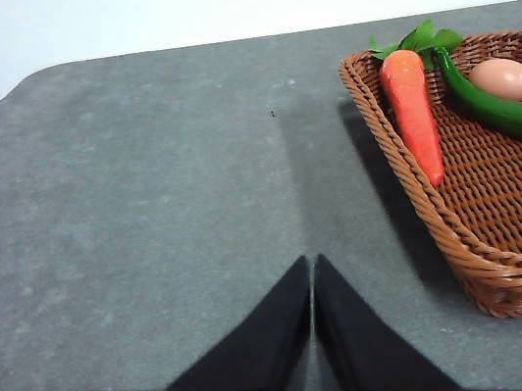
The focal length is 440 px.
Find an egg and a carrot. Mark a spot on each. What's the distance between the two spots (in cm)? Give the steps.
Egg: at (506, 78), depth ≈ 39.4 cm
Carrot: at (401, 73), depth ≈ 37.7 cm
Offset in the image plane ≈ 9.5 cm
Depth offset = 39.4 − 37.7 = 1.7 cm
Distance = √(offset in the image plane² + depth offset²) = √(9.5² + 1.7²) = 9.7 cm
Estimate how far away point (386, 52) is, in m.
0.413
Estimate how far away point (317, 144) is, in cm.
42.1
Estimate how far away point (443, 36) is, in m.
0.421
